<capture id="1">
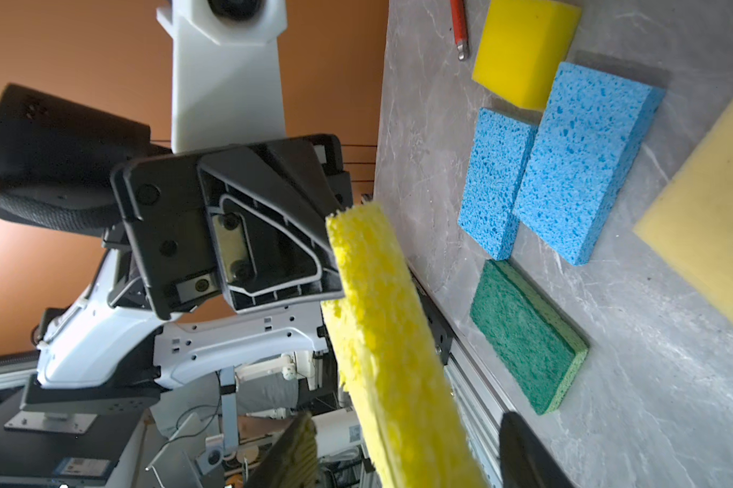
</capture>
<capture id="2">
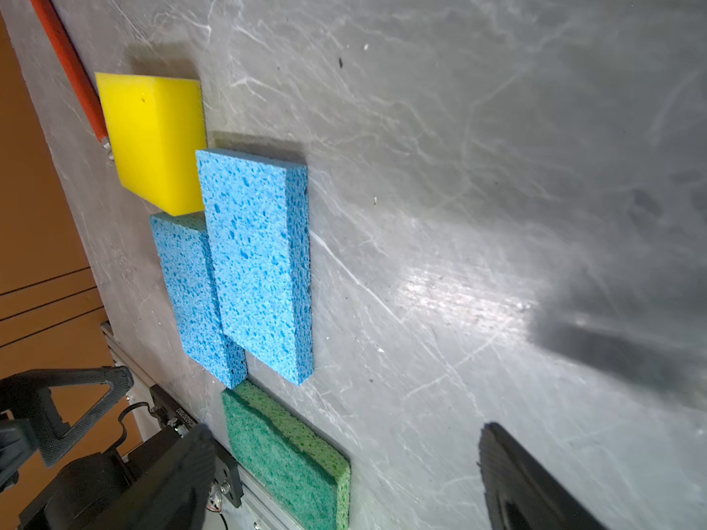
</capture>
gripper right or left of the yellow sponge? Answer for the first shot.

left

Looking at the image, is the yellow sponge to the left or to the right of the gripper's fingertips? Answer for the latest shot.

left

